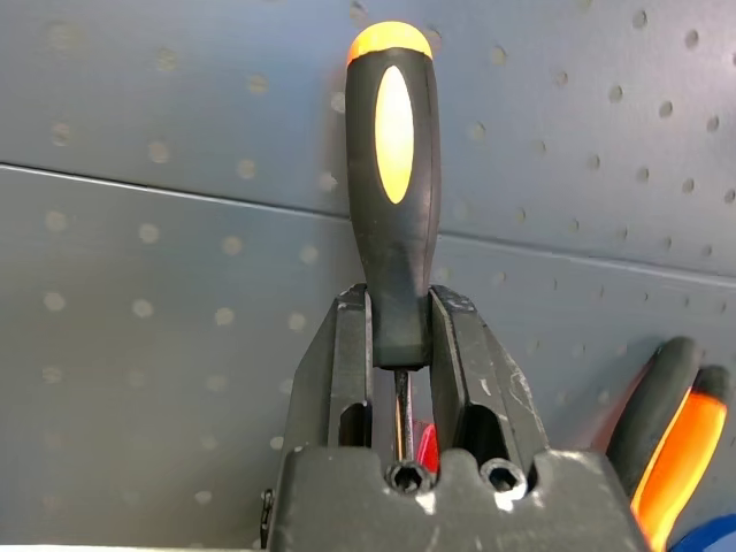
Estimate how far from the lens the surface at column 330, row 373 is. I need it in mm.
88 mm

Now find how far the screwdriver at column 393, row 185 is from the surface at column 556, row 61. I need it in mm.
88 mm

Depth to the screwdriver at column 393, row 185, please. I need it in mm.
110 mm

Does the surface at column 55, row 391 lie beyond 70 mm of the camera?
yes

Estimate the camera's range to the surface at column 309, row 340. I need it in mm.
161 mm

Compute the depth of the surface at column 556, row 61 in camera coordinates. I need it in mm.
153 mm

